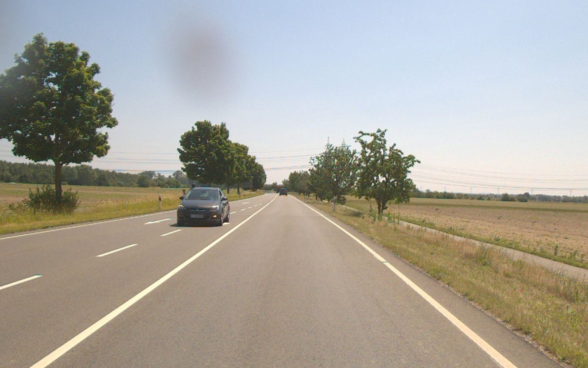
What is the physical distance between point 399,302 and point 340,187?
63.3 metres

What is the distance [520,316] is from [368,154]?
33.0 metres

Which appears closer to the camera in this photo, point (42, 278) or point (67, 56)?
point (42, 278)

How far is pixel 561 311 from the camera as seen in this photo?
7.84 m

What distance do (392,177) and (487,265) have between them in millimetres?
24685

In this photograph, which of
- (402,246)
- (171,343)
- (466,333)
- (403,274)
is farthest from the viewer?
(402,246)

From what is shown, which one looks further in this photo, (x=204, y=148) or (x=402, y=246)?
(x=204, y=148)

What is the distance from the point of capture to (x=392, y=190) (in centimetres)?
3990

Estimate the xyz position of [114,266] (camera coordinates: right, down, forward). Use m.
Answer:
(-3.43, 1.51, 12.13)

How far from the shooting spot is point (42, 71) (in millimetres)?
31606

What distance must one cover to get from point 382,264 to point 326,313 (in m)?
5.25

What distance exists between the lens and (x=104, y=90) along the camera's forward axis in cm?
3352

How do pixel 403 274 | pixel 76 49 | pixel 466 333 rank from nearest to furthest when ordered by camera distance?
1. pixel 466 333
2. pixel 403 274
3. pixel 76 49

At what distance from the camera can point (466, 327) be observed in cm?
710

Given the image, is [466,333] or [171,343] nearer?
[171,343]

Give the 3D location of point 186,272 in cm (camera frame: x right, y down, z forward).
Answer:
(-196, 153, 1152)

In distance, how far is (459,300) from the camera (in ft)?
28.8

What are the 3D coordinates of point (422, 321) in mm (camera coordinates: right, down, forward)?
(1516, 1542, 7364)

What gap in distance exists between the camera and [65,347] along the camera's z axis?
19.8 feet

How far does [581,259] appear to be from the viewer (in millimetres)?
28196

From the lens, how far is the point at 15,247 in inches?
637

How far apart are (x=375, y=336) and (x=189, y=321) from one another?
2.12 metres

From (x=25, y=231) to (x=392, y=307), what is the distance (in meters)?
16.8
